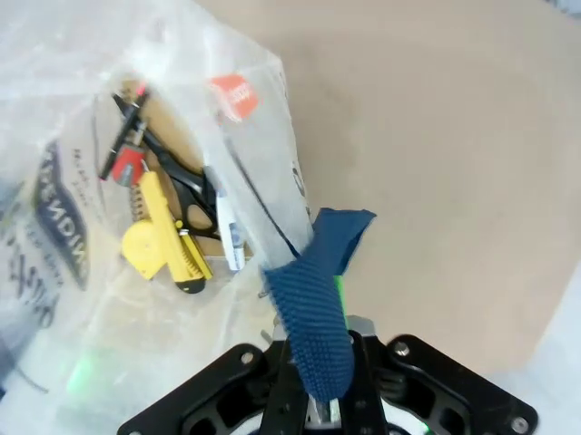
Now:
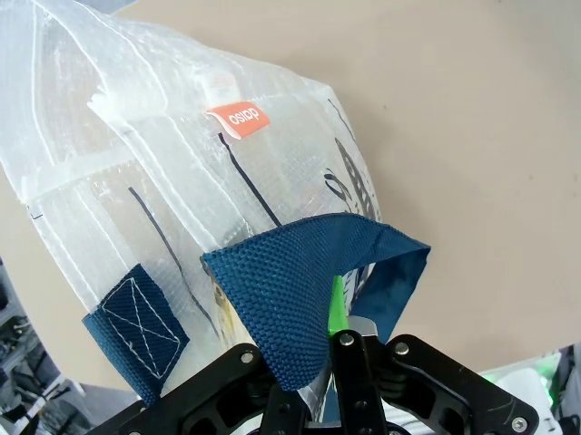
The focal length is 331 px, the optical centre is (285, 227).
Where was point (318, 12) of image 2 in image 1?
out of view
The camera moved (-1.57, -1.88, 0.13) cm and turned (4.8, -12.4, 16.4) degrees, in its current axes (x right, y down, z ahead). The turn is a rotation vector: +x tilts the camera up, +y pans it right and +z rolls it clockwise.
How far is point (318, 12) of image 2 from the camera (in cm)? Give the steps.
In image 1: out of view, so can't triangulate
Depth ≈ 30.9 cm
